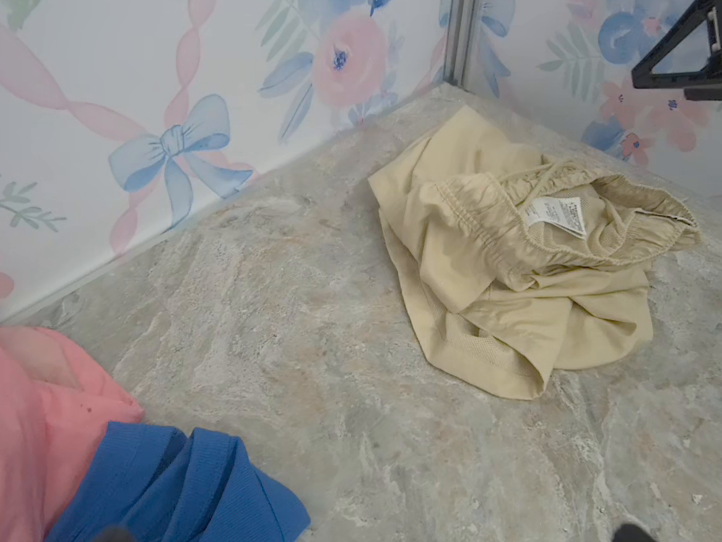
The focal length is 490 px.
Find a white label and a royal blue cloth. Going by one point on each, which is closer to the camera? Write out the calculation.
White label: pixel (559, 212), depth ≈ 46.4 cm
Royal blue cloth: pixel (212, 519), depth ≈ 31.4 cm
Depths: 31.4 < 46.4
Closer: royal blue cloth
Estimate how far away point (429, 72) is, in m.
0.82
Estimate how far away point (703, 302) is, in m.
0.49
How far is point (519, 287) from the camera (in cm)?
47.3
